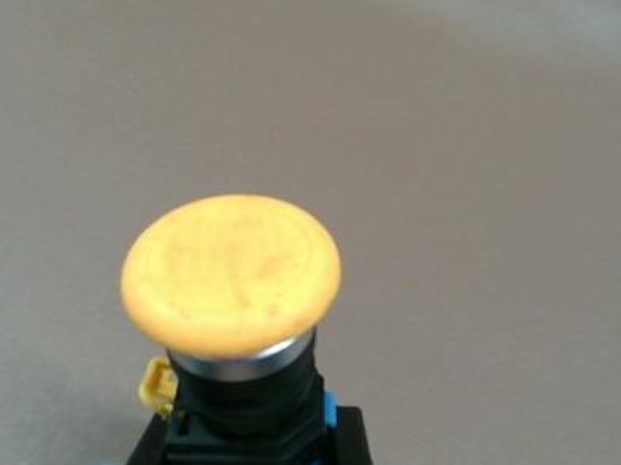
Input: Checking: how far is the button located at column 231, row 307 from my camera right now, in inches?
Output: From the viewpoint of this photo, the button located at column 231, row 307 is 3.9 in away.
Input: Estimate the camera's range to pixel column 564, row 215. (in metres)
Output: The distance from the camera to pixel column 564, row 215 is 0.283 m.
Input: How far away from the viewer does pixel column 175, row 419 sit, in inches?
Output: In this image, the depth of pixel column 175, row 419 is roughly 5.0 in.
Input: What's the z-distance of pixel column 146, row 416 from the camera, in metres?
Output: In camera coordinates, pixel column 146, row 416 has a depth of 0.220 m.
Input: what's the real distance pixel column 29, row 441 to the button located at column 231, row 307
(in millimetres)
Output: The distance separating pixel column 29, row 441 and the button located at column 231, row 307 is roughly 156 mm.
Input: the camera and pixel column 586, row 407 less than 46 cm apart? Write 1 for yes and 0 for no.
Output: 1
